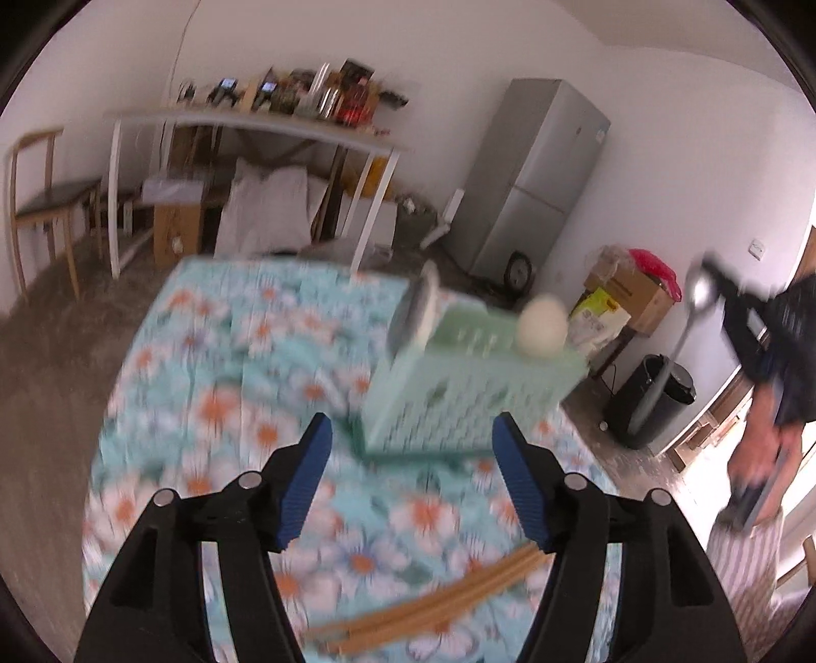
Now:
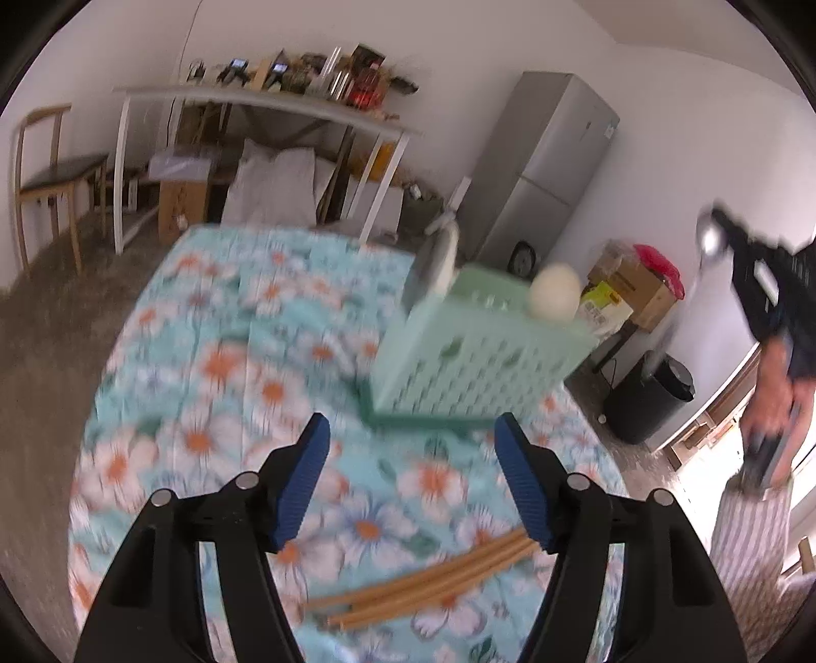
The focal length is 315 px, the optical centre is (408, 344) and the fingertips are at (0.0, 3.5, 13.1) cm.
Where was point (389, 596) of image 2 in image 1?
[384, 623]
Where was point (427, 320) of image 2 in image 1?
[411, 368]
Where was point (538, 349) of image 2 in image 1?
[526, 384]
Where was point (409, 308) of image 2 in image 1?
[394, 353]
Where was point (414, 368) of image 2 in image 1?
[402, 409]
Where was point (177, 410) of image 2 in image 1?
[178, 455]
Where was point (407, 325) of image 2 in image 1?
[393, 370]
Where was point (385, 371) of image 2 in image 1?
[375, 410]
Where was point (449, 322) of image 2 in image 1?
[433, 367]
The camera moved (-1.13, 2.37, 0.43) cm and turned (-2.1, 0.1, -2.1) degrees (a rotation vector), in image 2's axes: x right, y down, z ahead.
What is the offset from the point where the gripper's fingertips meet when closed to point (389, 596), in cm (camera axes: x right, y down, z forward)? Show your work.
Match in image 1: (384, 623)
Lens distortion: too large to triangulate
Depth by eye ~ 15.2 cm
Right of the camera ~ -1.2 cm
Down from the camera ~ 16.1 cm
From the fingertips = (right, down, depth) - fingertips = (-1.2, 16.1, 15.2) - (0.0, 3.5, 13.1) = (-1.2, 12.6, 2.1) cm
Would the fingertips close on that exact spot? no
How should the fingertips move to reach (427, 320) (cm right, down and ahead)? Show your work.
Match in image 1: (411, 368)
Lens distortion: small
Without the rotation = (411, 368) rotated by (2.1, -0.1, 2.1) degrees = (410, 357)
Parallax in y = 357 - 320 = 37 px
Pixels from centre = 357 - 344 = 13 px
Depth = (focal length * move down - pixels from centre * move ahead) / parallax = (315 * 2.37 - 13 * 0.43) / 37 = (746.55 - 5.59) / 37 = 740.96 / 37 = 20.0 cm
Right of the camera = (x - centre x) * depth / focal length = (427 - 408) * 20.0 / 315 = 1.2 cm
Down from the camera = (y - centre y) * depth / focal length = (320 - 344) * 20.0 / 315 = -1.5 cm
From the fingertips = (right, down, depth) - fingertips = (1.2, -1.5, 20.0) - (0.0, 3.5, 13.1) = (1.2, -5.0, 6.9) cm
Would the fingertips close on that exact spot? no
